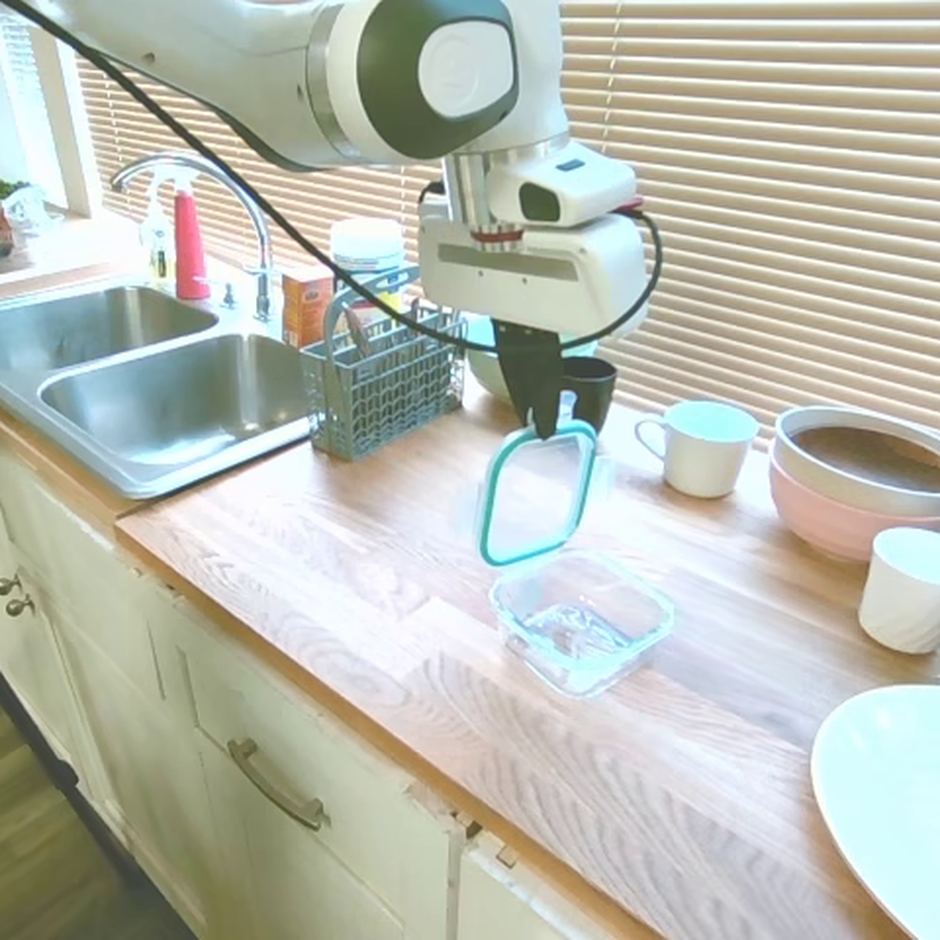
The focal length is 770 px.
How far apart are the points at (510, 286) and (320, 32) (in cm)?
20.9
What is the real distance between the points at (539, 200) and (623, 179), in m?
0.053
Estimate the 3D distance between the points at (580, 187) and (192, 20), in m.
0.239
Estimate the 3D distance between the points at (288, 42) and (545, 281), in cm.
21.3
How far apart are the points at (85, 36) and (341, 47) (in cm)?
12.9
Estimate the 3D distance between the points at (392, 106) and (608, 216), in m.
0.155
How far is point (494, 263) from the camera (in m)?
0.552
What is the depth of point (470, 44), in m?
0.408
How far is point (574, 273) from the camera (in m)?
0.497
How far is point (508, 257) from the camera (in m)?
0.542
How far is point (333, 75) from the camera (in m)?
0.408
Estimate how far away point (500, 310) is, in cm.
57.1
